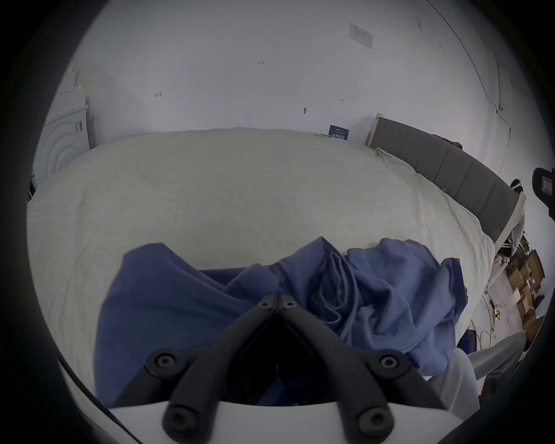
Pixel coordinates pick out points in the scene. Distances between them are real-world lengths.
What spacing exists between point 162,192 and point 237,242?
0.578ft

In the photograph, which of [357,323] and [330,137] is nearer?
[357,323]

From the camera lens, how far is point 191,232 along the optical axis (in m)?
0.182

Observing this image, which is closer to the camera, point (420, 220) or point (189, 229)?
point (189, 229)

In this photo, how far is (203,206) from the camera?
0.223m

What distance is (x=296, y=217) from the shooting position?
240 millimetres

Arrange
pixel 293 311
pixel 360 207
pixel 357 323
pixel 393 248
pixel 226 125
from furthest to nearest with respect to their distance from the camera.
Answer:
pixel 226 125, pixel 360 207, pixel 393 248, pixel 357 323, pixel 293 311

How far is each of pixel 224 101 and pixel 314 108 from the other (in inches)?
23.39

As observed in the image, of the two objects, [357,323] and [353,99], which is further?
[353,99]

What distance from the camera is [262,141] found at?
1.959 ft

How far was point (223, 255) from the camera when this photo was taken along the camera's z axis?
0.549 ft

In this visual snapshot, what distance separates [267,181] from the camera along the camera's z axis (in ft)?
1.033

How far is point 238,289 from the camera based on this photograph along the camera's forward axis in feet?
0.362

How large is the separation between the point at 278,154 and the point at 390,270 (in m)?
0.427

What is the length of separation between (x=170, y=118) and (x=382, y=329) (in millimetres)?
1256

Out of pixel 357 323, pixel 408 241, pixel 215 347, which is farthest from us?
pixel 408 241

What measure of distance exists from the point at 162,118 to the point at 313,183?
107.4 centimetres

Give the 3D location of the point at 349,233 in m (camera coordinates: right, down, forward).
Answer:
(0.108, 0.017, 0.234)

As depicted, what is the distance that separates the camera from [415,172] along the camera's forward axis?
27.19 inches

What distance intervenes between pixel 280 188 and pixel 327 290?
0.216 metres

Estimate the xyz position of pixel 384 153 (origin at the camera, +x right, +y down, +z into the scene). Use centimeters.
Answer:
(69.1, -44.8, 85.2)

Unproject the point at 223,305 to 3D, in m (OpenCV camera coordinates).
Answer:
(-0.039, 0.060, 0.104)

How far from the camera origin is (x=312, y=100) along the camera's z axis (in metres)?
0.890
